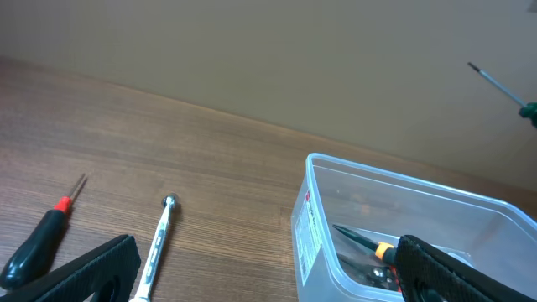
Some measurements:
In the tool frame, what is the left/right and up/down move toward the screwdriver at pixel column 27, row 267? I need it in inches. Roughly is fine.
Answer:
left 8; down 4
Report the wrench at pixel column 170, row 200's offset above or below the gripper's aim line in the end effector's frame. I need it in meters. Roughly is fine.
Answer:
down 0.12
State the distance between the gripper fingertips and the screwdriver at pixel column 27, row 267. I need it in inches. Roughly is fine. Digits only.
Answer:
9
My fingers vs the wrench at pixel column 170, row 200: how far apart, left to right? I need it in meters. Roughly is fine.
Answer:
left 0.11
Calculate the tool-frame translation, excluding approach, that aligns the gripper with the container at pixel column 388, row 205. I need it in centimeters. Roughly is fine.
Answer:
right 16; down 16
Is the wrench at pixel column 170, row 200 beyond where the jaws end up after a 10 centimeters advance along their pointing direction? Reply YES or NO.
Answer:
YES.
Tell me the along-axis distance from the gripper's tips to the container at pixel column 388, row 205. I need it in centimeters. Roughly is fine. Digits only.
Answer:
23
